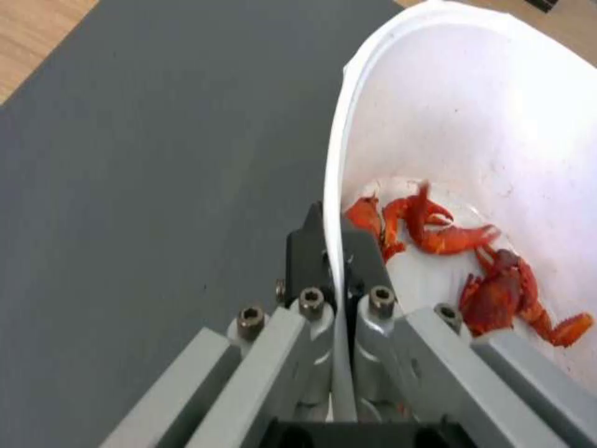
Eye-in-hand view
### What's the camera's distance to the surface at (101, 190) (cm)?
about 18 cm

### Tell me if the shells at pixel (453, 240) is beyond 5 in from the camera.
yep

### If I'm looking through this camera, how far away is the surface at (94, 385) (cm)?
about 15 cm

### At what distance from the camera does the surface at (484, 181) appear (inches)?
about 9 in

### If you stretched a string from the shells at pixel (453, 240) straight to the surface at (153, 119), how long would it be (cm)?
about 22 cm

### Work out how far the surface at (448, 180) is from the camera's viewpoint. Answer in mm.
about 232 mm

